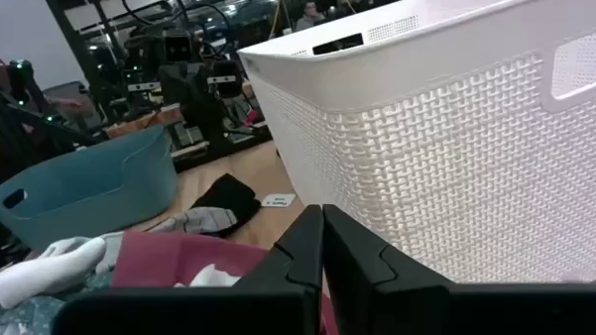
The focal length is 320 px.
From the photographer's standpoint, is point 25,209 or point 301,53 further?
point 25,209

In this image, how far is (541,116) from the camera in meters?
0.156

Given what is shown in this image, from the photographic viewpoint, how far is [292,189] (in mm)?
512

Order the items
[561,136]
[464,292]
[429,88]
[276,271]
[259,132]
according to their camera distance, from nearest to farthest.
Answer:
[464,292]
[276,271]
[429,88]
[561,136]
[259,132]

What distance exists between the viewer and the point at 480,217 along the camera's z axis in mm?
174

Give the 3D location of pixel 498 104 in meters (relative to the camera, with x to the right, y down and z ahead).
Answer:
(0.091, -0.029, 0.146)

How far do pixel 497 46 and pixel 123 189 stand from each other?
1.718ft

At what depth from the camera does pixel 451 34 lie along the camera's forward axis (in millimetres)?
125

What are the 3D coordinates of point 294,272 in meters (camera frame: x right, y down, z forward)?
(-0.001, 0.020, 0.062)

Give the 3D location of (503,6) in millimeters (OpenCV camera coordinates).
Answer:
(80, -63, 125)

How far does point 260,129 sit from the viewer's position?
77.8 centimetres

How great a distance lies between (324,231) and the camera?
0.091 meters

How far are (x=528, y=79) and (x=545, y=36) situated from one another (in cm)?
1.8

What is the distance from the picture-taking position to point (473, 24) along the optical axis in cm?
12.5

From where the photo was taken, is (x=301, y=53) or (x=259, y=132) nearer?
(x=301, y=53)

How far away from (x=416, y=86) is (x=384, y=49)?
0.022 metres

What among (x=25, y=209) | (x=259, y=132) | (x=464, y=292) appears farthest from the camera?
(x=259, y=132)

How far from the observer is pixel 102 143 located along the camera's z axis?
25.16 inches

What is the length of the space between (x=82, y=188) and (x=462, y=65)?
2.366 feet

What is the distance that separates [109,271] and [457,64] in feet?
1.146

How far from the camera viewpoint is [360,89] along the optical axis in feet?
0.417

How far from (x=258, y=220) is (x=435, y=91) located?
35.7 cm
